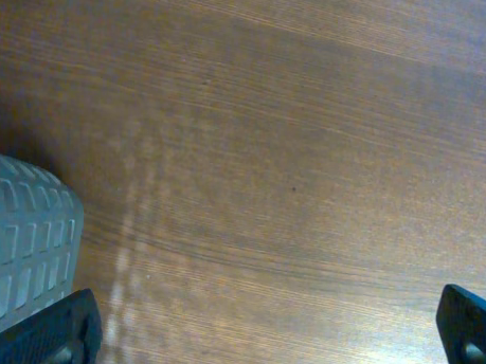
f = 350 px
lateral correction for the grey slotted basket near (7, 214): Left.
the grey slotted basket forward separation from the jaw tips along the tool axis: 4.8 inches.
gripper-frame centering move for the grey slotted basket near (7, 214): Left by 6.8 inches, then down by 1.7 inches.
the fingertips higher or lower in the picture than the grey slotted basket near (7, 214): Lower.
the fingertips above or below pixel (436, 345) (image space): Above.
